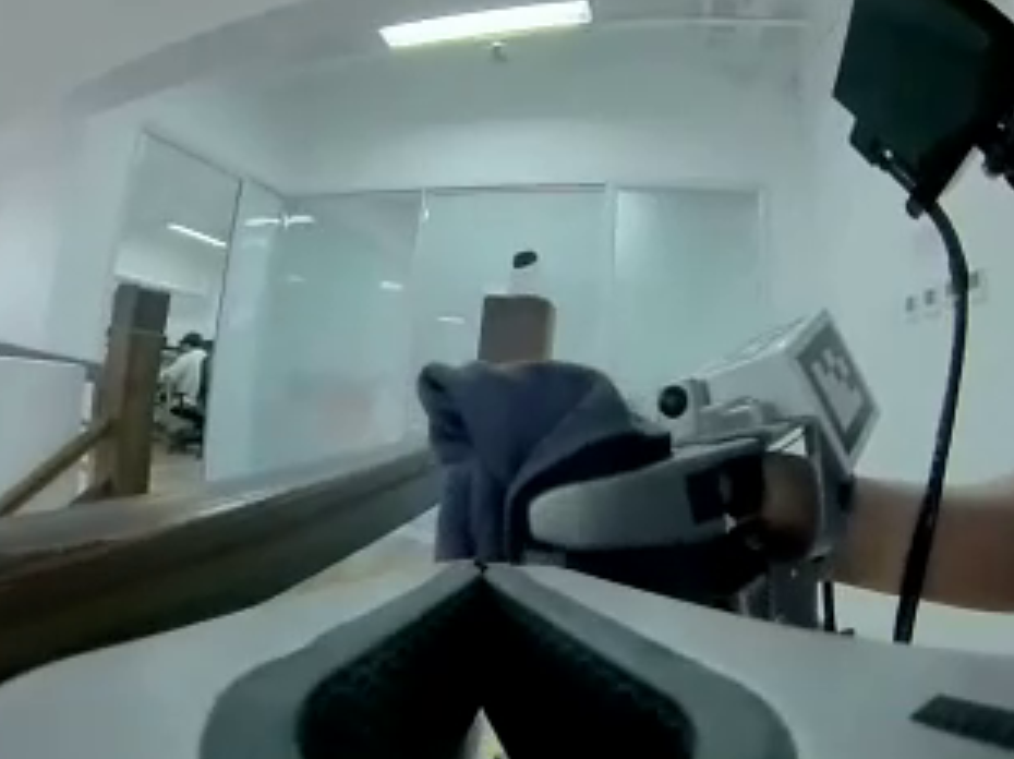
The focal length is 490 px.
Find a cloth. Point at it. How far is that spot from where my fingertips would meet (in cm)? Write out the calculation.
Where the fingertips would meet: pixel (510, 557), depth ≈ 11.0 cm
Cloth: pixel (508, 430), depth ≈ 17.6 cm
Ahead = object depth − fingertip depth = 17.6 − 11.0 = 6.6 cm
Right of the fingertips ≈ 0.4 cm
Down from the fingertips ≈ -1.7 cm
Distance = √(ahead² + right² + down²) = √(6.6² + 0.4² + (-1.7)²) = 6.8 cm
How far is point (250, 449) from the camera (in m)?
3.47
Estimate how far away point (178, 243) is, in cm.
288.2
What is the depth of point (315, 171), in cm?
360.5
